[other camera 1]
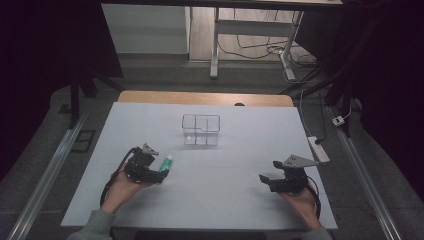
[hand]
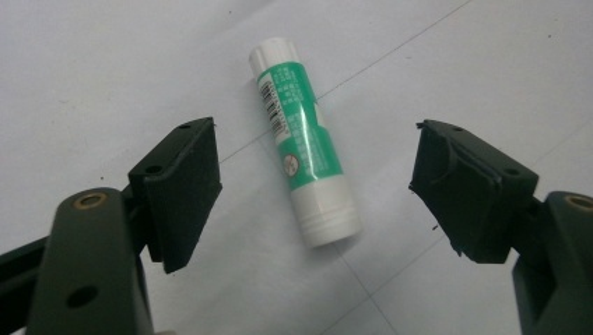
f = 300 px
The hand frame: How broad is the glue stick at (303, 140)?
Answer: 0.023 metres
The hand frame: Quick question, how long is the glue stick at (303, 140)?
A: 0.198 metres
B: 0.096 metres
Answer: B
